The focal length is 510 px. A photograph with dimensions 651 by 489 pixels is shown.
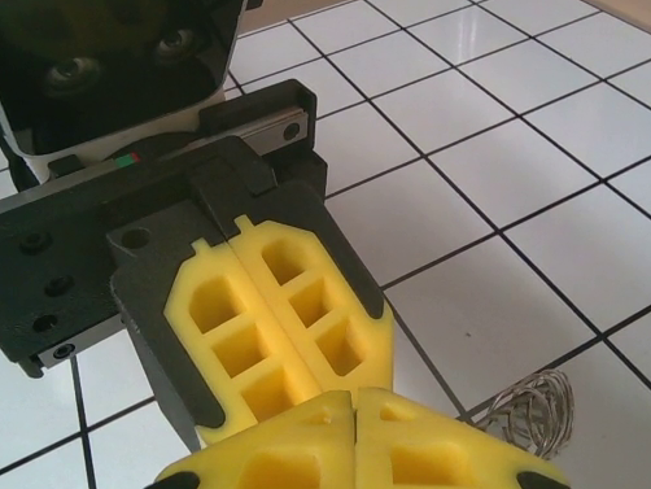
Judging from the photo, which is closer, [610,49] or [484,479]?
[484,479]

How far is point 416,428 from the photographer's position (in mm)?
75

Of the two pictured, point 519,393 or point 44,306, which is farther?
point 519,393

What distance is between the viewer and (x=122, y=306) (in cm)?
10.7

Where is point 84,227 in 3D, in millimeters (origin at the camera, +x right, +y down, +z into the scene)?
(-55, -4, 118)

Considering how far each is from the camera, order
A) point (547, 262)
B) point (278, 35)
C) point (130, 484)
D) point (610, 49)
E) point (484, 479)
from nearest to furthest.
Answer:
point (484, 479), point (130, 484), point (547, 262), point (610, 49), point (278, 35)

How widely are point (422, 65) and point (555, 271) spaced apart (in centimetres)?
27.7

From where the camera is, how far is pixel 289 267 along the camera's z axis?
0.410 feet

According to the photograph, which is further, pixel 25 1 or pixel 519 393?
pixel 519 393

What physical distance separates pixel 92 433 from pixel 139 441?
31 millimetres

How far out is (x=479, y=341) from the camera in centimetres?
31.5

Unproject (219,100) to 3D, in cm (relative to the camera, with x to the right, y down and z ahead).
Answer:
(-2.9, -3.9, 14.0)

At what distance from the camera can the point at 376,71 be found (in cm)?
52.3

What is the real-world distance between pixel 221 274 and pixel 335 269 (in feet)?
0.086

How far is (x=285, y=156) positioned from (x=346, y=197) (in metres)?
0.249

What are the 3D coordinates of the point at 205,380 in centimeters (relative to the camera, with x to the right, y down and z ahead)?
(-2.3, 2.6, 10.1)

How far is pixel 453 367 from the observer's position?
30.6cm

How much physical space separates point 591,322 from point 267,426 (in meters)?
0.294

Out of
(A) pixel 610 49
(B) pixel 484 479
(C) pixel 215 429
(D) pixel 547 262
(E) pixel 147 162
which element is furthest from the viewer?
(A) pixel 610 49

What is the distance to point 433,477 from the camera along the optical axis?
0.073 meters

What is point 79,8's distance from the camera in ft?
0.261

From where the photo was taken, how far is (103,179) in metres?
0.122

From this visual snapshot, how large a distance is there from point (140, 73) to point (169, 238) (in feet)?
0.118
